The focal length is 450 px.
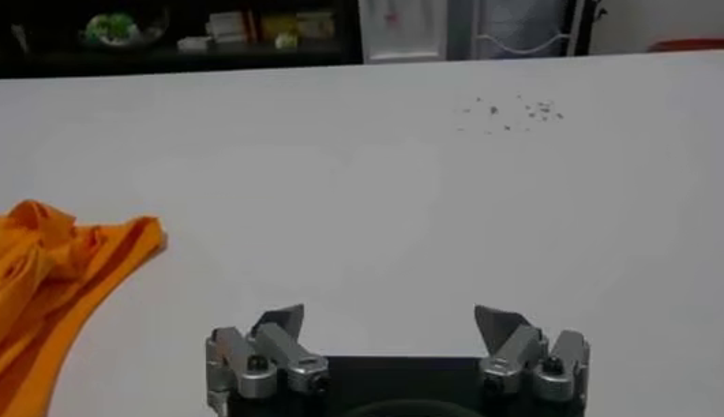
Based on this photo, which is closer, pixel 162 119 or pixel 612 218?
pixel 612 218

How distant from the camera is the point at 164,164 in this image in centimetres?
48.0

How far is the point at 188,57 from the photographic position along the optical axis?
1.790 metres

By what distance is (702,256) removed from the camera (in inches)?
12.18

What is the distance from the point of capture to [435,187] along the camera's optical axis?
40.2 cm

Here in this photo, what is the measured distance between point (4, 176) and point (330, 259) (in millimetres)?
403

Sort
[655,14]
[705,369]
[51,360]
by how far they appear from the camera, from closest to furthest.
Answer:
1. [705,369]
2. [51,360]
3. [655,14]

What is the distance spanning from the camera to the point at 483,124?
482 mm

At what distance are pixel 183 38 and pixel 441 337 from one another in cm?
206.2

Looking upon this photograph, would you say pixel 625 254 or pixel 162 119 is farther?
pixel 162 119

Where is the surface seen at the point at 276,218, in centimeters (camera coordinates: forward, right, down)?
(38.8, -7.4, 0.9)

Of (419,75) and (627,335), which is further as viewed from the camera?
(419,75)

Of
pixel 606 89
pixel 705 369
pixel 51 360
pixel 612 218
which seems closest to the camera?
pixel 705 369

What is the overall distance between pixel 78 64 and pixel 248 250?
195.1 cm

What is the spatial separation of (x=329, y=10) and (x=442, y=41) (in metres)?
0.532

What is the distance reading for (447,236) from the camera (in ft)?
1.150

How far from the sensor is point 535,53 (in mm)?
1634

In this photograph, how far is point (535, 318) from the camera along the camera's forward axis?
283mm

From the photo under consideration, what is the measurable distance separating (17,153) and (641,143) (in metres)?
0.689

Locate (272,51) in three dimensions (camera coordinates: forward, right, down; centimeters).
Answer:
(171.5, -34.5, -60.3)

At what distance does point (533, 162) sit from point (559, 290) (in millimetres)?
157

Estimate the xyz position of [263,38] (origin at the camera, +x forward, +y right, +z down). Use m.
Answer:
(1.862, -0.409, -0.706)

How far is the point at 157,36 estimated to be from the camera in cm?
187.4
